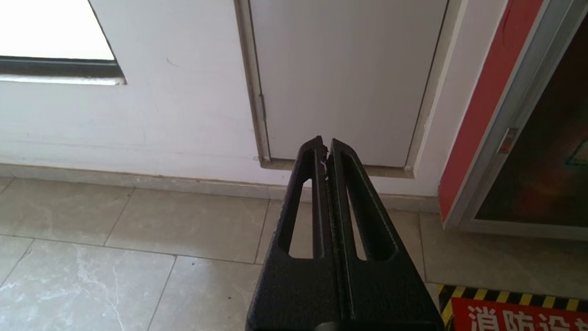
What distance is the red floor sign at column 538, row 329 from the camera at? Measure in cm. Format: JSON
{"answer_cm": 110.6}
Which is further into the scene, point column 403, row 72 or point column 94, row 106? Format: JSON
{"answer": "point column 94, row 106"}
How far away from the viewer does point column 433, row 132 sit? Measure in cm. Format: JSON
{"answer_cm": 114.5}
